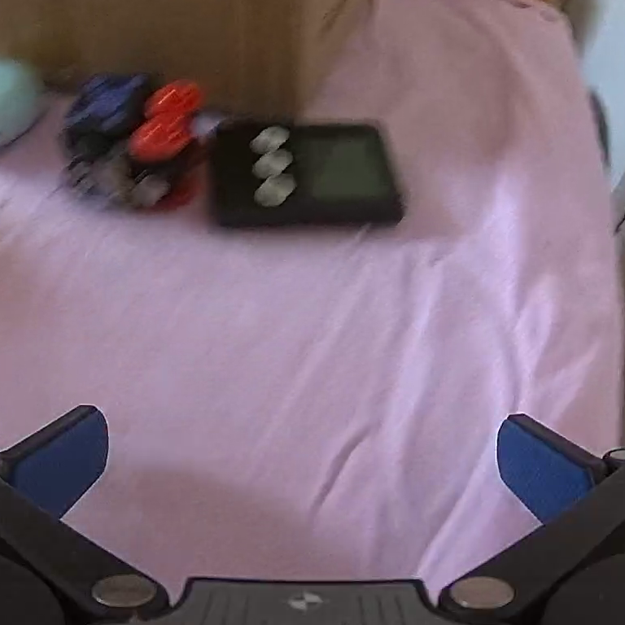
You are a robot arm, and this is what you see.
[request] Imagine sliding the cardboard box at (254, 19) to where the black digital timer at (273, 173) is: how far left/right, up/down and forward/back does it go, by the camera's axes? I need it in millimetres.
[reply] right 7; down 56; forward 10
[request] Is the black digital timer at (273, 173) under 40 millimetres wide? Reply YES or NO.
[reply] NO
